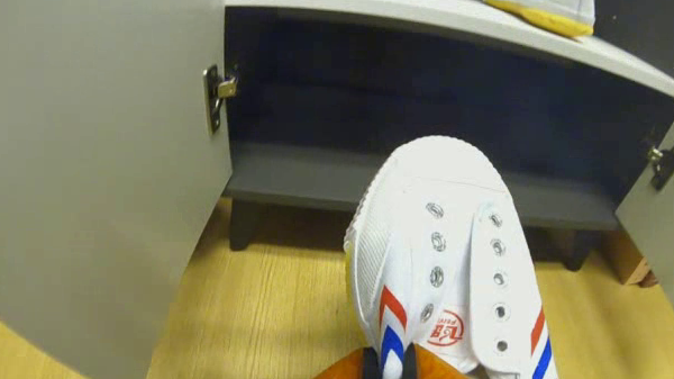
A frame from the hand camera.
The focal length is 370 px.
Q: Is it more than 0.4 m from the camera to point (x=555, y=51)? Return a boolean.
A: false
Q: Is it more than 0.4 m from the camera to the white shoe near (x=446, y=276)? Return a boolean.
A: false
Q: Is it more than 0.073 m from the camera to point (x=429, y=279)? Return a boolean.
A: true
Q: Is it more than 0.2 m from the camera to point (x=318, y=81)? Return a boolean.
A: true
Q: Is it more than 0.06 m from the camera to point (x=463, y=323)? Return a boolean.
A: true
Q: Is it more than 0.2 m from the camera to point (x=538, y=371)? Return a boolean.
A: false
